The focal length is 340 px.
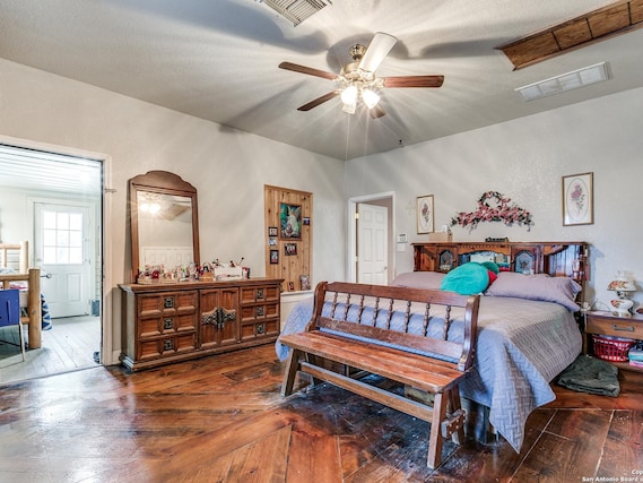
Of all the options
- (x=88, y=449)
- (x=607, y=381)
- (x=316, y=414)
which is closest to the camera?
(x=88, y=449)

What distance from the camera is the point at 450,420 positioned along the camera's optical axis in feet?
5.86

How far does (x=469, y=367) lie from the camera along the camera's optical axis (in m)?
1.92

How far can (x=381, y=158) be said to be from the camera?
5324 mm

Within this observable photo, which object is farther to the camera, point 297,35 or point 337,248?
point 337,248

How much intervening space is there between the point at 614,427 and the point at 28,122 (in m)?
4.91

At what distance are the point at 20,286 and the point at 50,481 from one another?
3662mm

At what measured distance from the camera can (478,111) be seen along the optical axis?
3.76 meters

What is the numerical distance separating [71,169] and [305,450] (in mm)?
4905

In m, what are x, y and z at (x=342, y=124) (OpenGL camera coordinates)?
(0.26, 1.43, -4.20)

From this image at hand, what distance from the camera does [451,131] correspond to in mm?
4383

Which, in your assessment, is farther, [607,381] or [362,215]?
[362,215]

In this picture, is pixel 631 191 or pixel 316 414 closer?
pixel 316 414

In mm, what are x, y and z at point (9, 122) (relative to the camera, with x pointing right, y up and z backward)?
(-2594, 987, -2807)

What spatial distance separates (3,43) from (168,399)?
115 inches

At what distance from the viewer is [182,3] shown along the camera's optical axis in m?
2.13

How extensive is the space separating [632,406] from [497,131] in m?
2.99

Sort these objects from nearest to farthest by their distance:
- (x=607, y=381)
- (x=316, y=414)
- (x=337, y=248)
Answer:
(x=316, y=414), (x=607, y=381), (x=337, y=248)

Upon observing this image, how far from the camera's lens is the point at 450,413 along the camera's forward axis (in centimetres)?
188

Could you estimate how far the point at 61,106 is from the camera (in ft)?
10.0

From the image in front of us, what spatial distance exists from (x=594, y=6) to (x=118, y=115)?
3934 mm

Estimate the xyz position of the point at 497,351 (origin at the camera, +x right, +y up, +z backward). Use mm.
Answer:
(975, -606, -1900)

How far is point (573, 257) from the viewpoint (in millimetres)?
3486
